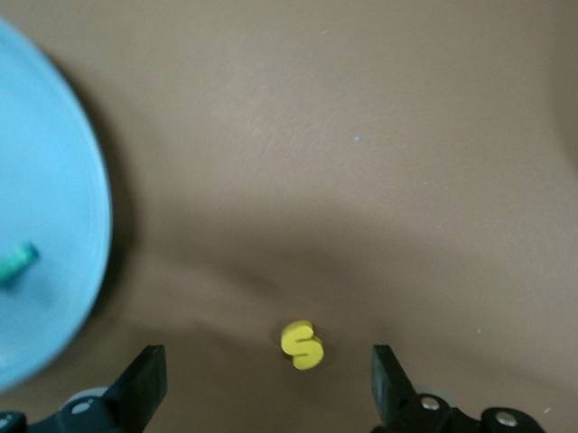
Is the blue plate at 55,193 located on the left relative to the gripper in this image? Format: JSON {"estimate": true}
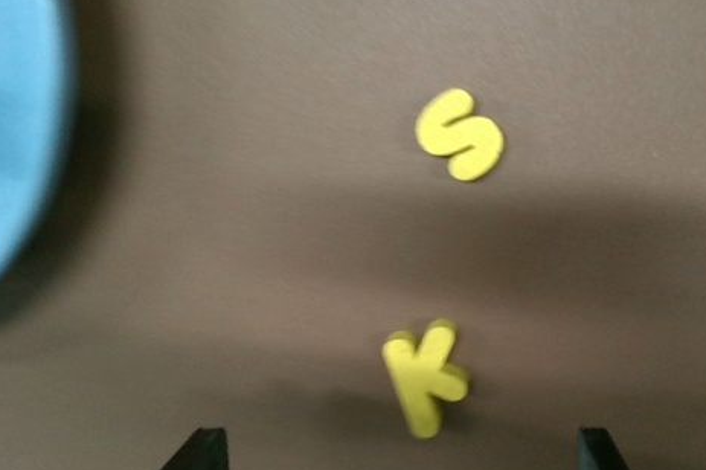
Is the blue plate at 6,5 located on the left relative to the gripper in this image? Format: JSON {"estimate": true}
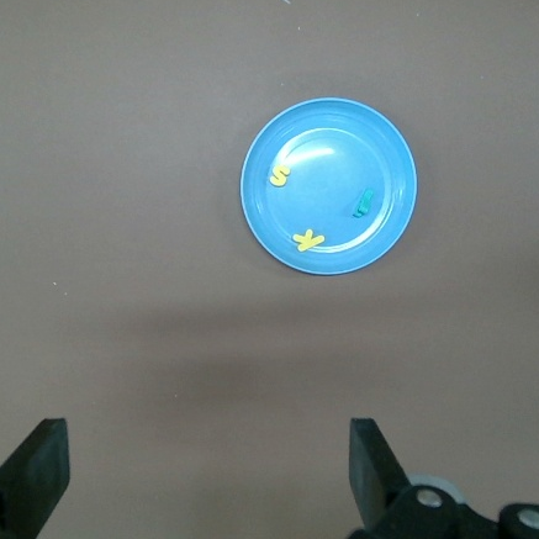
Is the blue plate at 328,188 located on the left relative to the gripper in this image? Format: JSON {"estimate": false}
